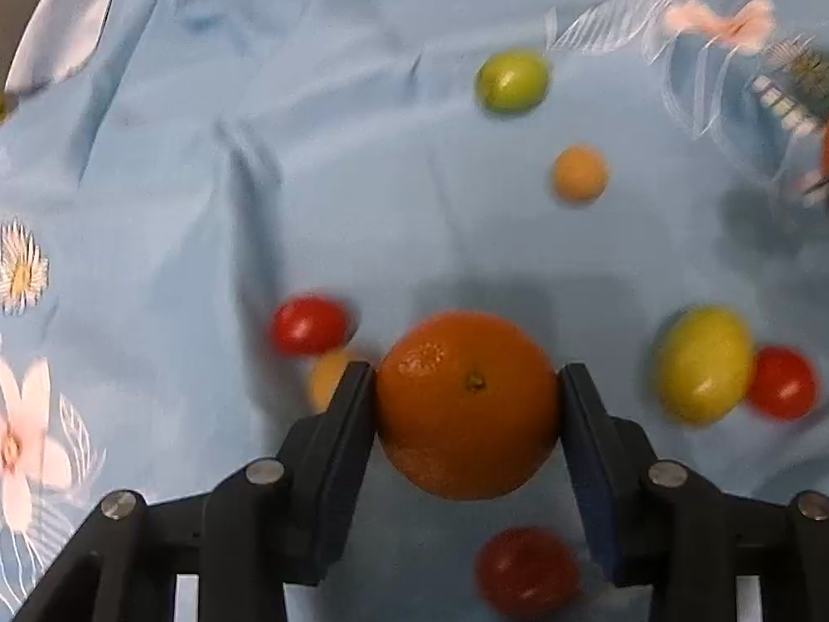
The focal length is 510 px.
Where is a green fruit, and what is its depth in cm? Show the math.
Location: (513, 82)
Edge pixels: (474, 86), (550, 79)
Size in the image = √((550 − 474)² + (86 − 79)²) = 76 px
Actual size ≈ 4.1 cm
Distance = focal length × actual size / size in the image = 510 × 4.1 / 76 = 27.5 cm
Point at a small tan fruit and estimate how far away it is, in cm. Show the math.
Location: (579, 175)
Edge pixels: (550, 174), (609, 174)
Size in the image = 609 − 550 = 59 px
Actual size ≈ 2.7 cm
Distance = focal length × actual size / size in the image = 510 × 2.7 / 59 = 23.3 cm
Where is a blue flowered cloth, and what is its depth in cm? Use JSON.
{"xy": [224, 205], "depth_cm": 20.6}
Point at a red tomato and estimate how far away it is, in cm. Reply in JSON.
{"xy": [526, 570], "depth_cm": 12.1}
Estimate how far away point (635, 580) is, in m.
0.064
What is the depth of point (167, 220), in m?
0.216
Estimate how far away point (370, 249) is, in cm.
22.4
